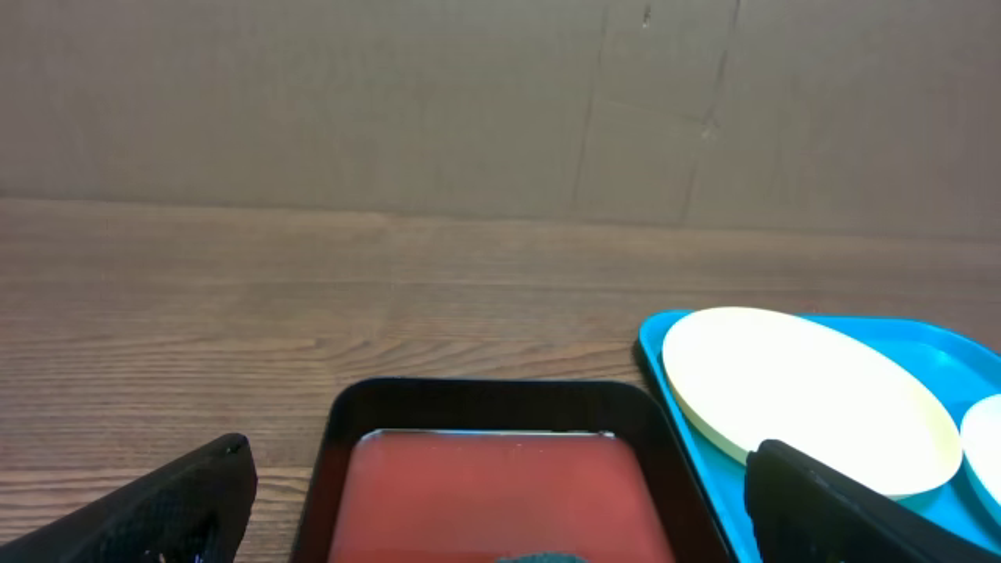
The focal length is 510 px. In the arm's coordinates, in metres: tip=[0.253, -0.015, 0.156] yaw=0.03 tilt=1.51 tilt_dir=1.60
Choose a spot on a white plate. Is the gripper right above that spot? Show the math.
White plate: pixel (773, 377)
Spot straight below the gripper: below the image
Gap right in the image ~ 0.220 m
Gap up in the image ~ 0.232 m
Image right, in the arm's axes = (cos(yaw), sin(yaw)) = (cos(0.03), sin(0.03)) = (1.000, 0.030)
Image up, in the arm's axes = (-sin(yaw), cos(yaw)) = (-0.030, 1.000)
Move = gap right * image right + gap up * image up = 0.220 * (1.000, 0.030) + 0.232 * (-0.030, 1.000) = (0.213, 0.239) m
Target = tip + move = (0.253, -0.015) + (0.213, 0.239) = (0.466, 0.224) m
Distance to move = sqrt(0.213**2 + 0.239**2) = 0.320 m
Lined up (within 0.02 m)? 0.320 >= 0.02, so no
